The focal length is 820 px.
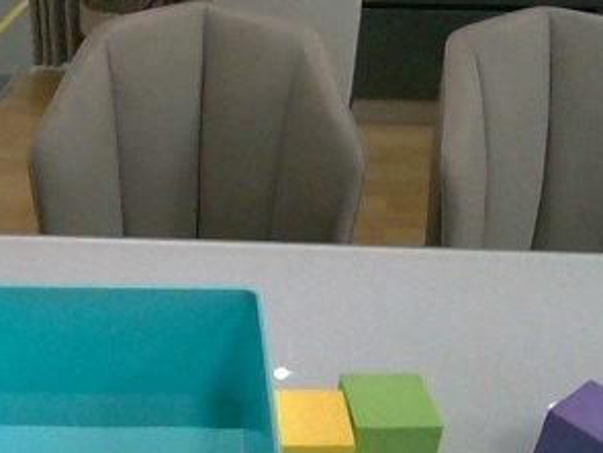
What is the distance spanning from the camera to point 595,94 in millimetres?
1105

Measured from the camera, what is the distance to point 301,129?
105.2cm

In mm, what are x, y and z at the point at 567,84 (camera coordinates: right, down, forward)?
(329, -174, 1103)

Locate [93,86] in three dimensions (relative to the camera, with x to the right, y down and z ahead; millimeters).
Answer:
(-263, -176, 1028)

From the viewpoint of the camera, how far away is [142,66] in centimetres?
103.7

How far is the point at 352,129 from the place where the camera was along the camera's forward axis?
105.6 cm

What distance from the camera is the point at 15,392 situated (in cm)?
62.0

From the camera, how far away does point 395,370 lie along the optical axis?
2.336 feet

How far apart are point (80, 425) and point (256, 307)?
6.54 inches

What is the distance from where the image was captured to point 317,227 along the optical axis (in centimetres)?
107.6

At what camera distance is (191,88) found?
105.6 centimetres

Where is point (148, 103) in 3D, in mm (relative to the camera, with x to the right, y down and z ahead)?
(-196, -156, 1046)

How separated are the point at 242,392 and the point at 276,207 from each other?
0.488 m

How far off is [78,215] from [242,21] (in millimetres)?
322

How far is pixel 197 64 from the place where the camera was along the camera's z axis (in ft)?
3.455
